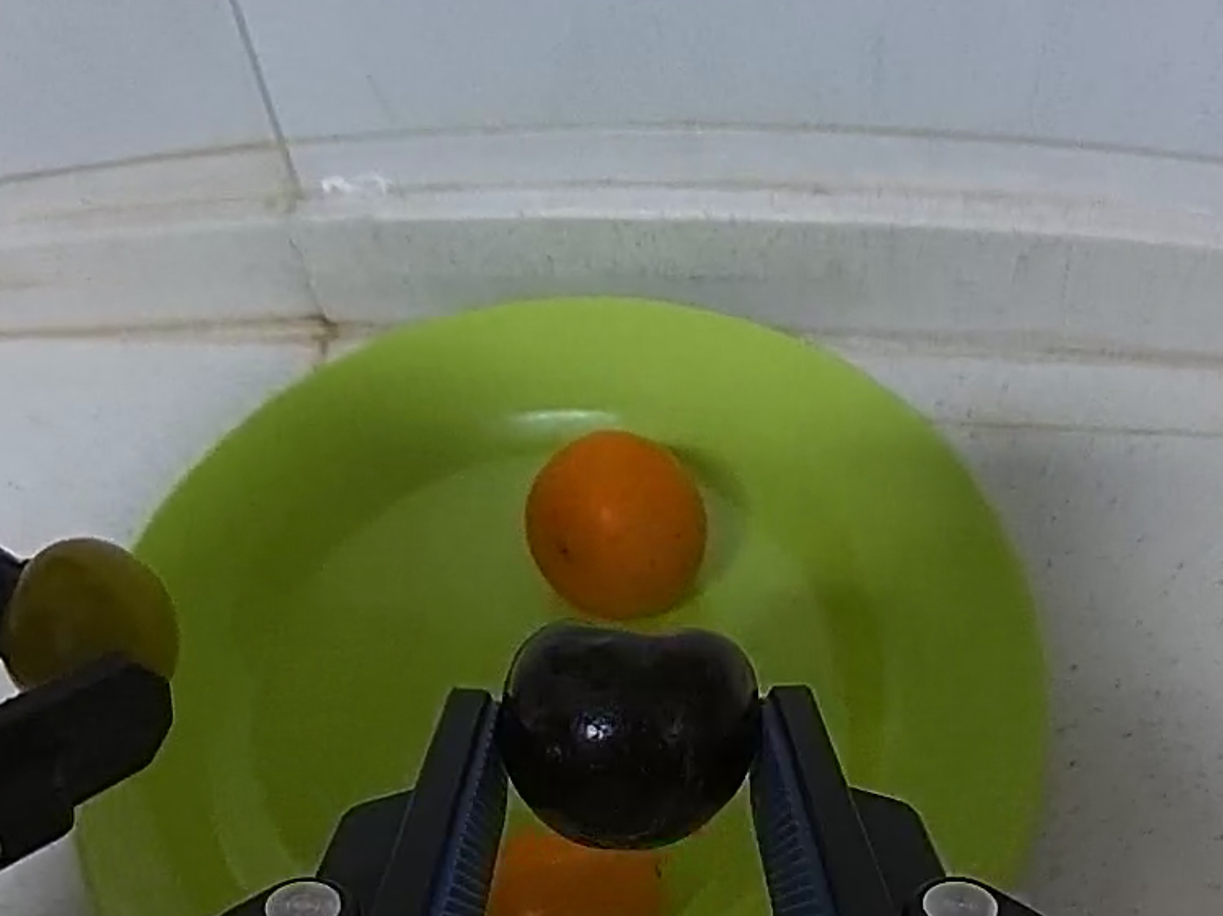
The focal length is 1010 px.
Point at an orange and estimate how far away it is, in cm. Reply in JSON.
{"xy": [609, 512], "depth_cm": 20.3}
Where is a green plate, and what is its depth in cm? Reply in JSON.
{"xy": [346, 564], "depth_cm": 24.3}
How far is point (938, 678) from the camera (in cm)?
19.8
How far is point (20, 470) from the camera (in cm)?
28.8
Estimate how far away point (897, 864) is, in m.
0.085
